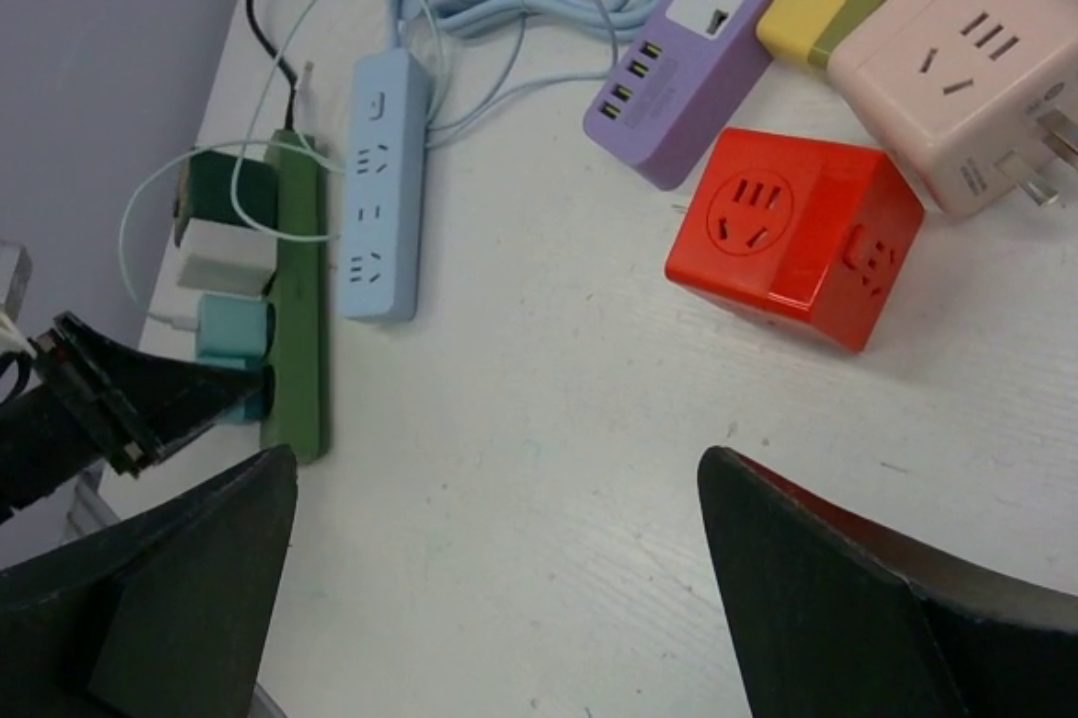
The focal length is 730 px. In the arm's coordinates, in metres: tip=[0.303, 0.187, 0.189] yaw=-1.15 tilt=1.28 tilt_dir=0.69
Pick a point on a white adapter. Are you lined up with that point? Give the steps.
White adapter: pixel (957, 74)
Going straight down, the gripper lands at: (809, 522)
Gap right in the picture ≈ 0.082 m
Gap up in the picture ≈ 0.121 m
Picture right, in the arm's axes = (cos(yaw), sin(yaw)) = (cos(-1.15), sin(-1.15)) = (0.408, -0.913)
Picture up, in the arm's axes = (-sin(yaw), cos(yaw)) = (0.913, 0.408)
Move = gap right × picture right + gap up × picture up = 0.082 × (0.408, -0.913) + 0.121 × (0.913, 0.408) = (0.144, -0.025) m
New position = tip + move = (0.303, 0.187) + (0.144, -0.025) = (0.447, 0.162) m
Length of the move = √(0.144² + (-0.025)²) = 0.146 m
Lined up (within 0.02 m)? 0.146 ≥ 0.02, so no
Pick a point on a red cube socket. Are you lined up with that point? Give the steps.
Red cube socket: pixel (797, 234)
Going straight down, the gripper lands at: (809, 522)
Gap right in the picture ≈ 0.030 m
Gap up in the picture ≈ 0.086 m
Picture right, in the arm's axes = (cos(yaw), sin(yaw)) = (cos(-1.15), sin(-1.15)) = (0.408, -0.913)
Picture up, in the arm's axes = (-sin(yaw), cos(yaw)) = (0.913, 0.408)
Move = gap right × picture right + gap up × picture up = 0.030 × (0.408, -0.913) + 0.086 × (0.913, 0.408) = (0.091, 0.008) m
New position = tip + move = (0.303, 0.187) + (0.091, 0.008) = (0.394, 0.195) m
Length of the move = √(0.091² + 0.008²) = 0.091 m
Lined up (within 0.02 m)? 0.091 ≥ 0.02, so no
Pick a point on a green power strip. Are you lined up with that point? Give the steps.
Green power strip: pixel (298, 354)
Going straight down, the gripper lands at: (809, 522)
Gap right in the picture ≈ -0.308 m
Gap up in the picture ≈ 0.129 m
Picture right, in the arm's axes = (cos(yaw), sin(yaw)) = (cos(-1.15), sin(-1.15)) = (0.408, -0.913)
Picture up, in the arm's axes = (-sin(yaw), cos(yaw)) = (0.913, 0.408)
Move = gap right × picture right + gap up × picture up = -0.308 × (0.408, -0.913) + 0.129 × (0.913, 0.408) = (-0.008, 0.334) m
New position = tip + move = (0.303, 0.187) + (-0.008, 0.334) = (0.295, 0.521) m
Length of the move = √((-0.008)² + 0.334²) = 0.334 m
Lined up (within 0.02 m)? 0.334 ≥ 0.02, so no
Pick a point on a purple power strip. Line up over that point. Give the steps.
Purple power strip: pixel (696, 61)
Going straight down, the gripper lands at: (809, 522)
Gap right in the picture ≈ -0.010 m
Gap up in the picture ≈ 0.192 m
Picture right, in the arm's axes = (cos(yaw), sin(yaw)) = (cos(-1.15), sin(-1.15)) = (0.408, -0.913)
Picture up, in the arm's axes = (-sin(yaw), cos(yaw)) = (0.913, 0.408)
Move = gap right × picture right + gap up × picture up = -0.010 × (0.408, -0.913) + 0.192 × (0.913, 0.408) = (0.171, 0.087) m
New position = tip + move = (0.303, 0.187) + (0.171, 0.087) = (0.474, 0.274) m
Length of the move = √(0.171² + 0.087²) = 0.192 m
Lined up to begin with (within 0.02 m)? 0.192 ≥ 0.02, so no
